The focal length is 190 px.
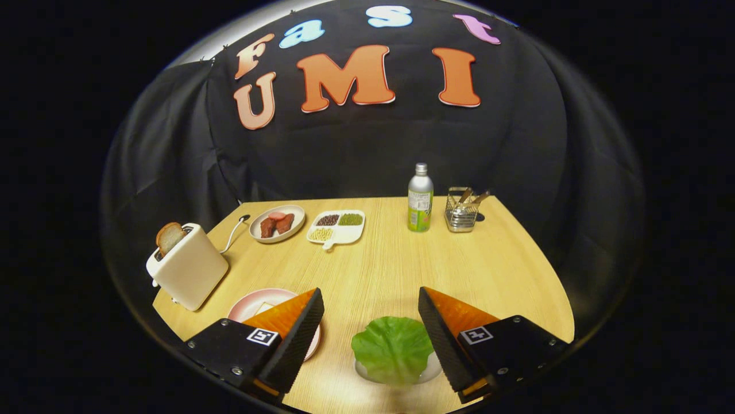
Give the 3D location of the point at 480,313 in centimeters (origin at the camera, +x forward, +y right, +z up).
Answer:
(8.6, 6.6, -7.0)

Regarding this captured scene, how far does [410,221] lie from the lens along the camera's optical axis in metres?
0.472

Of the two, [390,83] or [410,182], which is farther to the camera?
[390,83]

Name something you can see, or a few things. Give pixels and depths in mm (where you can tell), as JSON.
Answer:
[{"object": "toaster", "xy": [186, 267]}, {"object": "bench", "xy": [390, 265], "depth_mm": 388}, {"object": "small tray", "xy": [432, 371]}]

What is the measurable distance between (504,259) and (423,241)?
210 millimetres

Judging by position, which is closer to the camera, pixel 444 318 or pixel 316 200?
pixel 444 318

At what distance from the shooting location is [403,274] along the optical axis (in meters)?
0.362

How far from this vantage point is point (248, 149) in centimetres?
81.1

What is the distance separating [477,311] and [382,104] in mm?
713

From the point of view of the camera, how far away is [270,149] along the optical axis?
77.9 centimetres

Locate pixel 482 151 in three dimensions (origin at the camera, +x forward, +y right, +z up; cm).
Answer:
(60.6, 42.3, 28.0)

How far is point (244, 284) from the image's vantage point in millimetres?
347

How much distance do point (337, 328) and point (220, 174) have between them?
1206 millimetres

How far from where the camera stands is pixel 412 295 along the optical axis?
0.312 metres

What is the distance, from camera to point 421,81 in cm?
49.5

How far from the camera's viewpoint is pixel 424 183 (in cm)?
41.3

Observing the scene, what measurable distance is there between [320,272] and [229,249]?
14.24 inches

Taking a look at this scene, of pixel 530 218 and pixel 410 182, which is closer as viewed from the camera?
pixel 410 182
